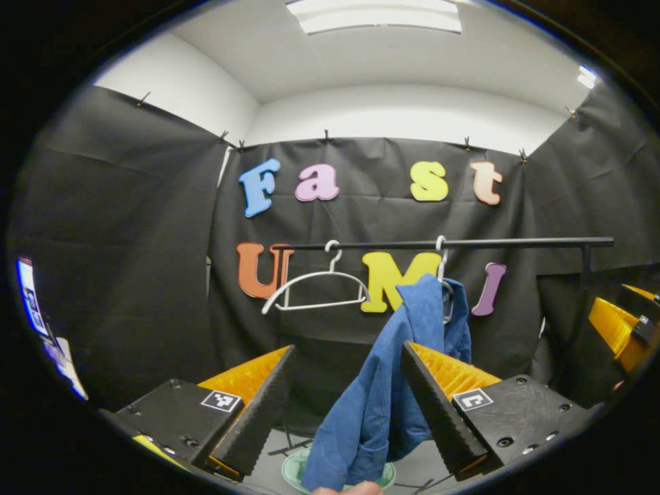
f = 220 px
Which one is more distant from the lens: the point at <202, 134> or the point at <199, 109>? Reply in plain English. I think the point at <199, 109>.
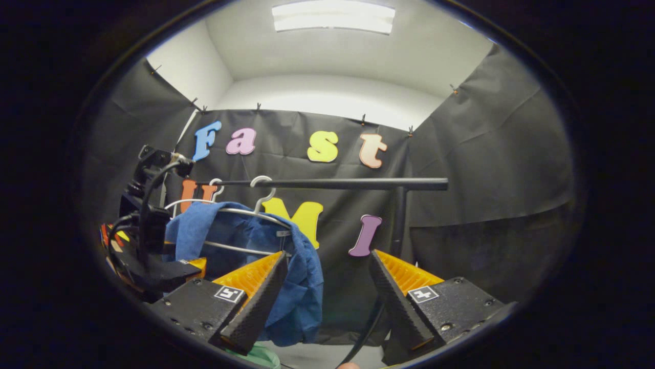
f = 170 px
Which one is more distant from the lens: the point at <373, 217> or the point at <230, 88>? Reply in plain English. I think the point at <230, 88>.
